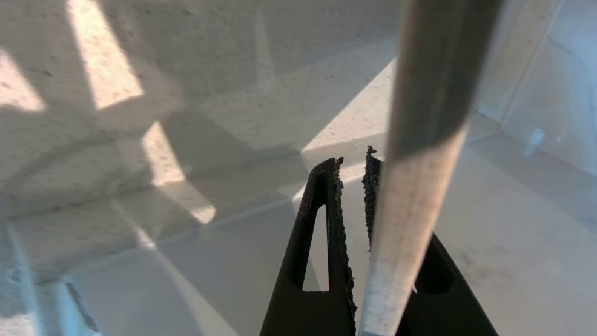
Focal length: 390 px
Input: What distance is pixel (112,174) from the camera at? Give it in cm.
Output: 26.8 centimeters
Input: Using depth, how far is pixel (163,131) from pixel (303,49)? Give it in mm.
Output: 125 millimeters
